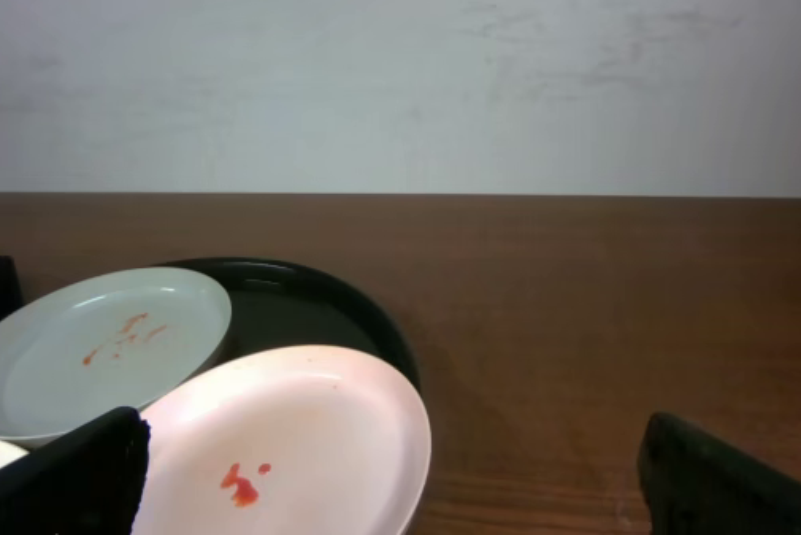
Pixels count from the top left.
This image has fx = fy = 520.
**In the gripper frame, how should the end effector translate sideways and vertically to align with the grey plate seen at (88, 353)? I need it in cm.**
Left by 23.6 cm / down by 16.7 cm.

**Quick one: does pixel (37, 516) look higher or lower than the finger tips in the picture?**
Lower.

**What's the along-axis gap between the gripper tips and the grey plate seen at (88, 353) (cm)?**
25.3 cm.

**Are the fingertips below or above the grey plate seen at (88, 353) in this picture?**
Below.

